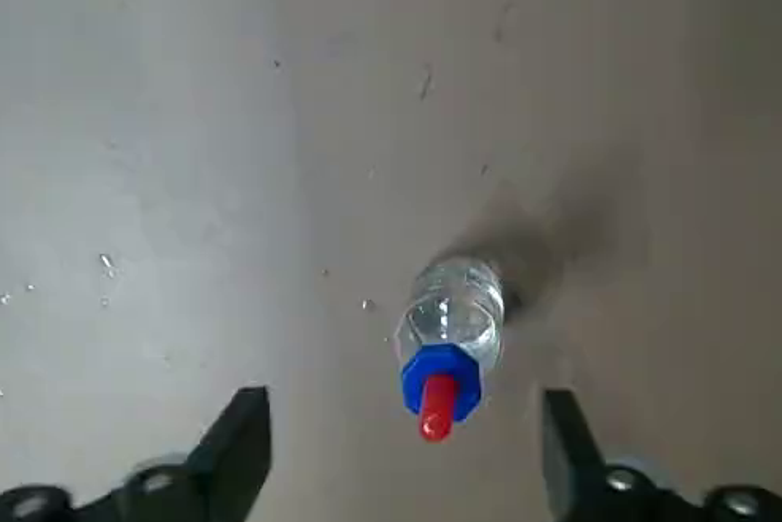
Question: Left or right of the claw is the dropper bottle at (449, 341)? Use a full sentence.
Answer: Relative to the end effector, the dropper bottle at (449, 341) falls on the right.

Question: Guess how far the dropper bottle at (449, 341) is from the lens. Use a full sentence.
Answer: The dropper bottle at (449, 341) has a depth from the camera of 28.3 cm.

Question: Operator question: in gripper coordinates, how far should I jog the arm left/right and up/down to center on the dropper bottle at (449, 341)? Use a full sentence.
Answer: The in-plane displacement from the gripper axis to the dropper bottle at (449, 341) amounts to 1.1 cm to the right and 2.9 cm down.

